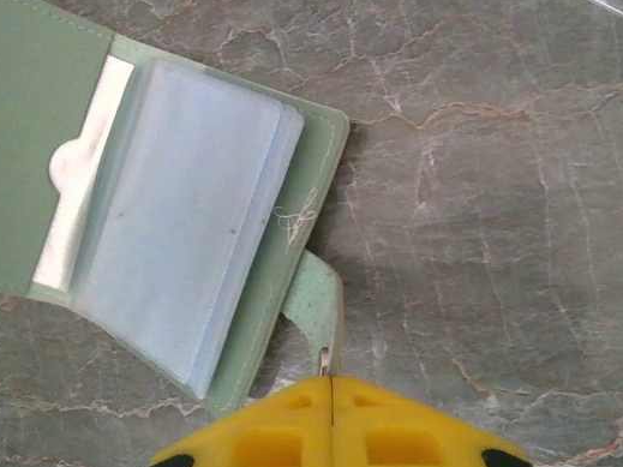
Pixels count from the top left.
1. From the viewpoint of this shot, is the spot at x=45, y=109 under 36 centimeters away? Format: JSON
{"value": true}
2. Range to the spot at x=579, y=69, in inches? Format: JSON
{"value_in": 4.8}
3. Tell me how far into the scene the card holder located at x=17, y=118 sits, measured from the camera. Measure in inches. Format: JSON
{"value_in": 7.1}
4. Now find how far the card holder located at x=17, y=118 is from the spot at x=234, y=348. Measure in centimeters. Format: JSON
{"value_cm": 12.1}
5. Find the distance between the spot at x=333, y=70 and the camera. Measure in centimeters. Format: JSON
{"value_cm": 14.7}
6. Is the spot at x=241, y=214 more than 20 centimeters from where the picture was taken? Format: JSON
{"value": false}
